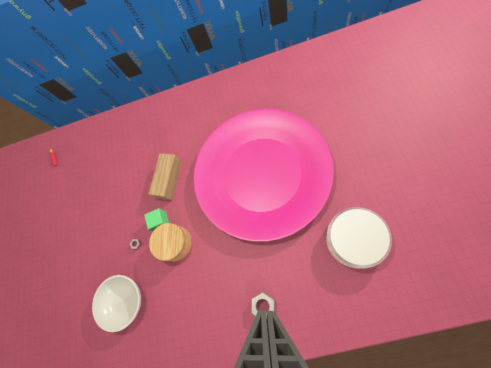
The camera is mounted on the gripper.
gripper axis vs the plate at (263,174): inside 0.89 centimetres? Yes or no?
No
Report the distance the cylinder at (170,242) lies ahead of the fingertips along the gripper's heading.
26.0 centimetres more.
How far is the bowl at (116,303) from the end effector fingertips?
Distance is 39.1 centimetres.
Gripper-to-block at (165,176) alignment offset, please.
Shift 15.7 centimetres left and 0.8 centimetres up.
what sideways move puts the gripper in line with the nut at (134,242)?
21.2 centimetres left to line up with the nut at (134,242).
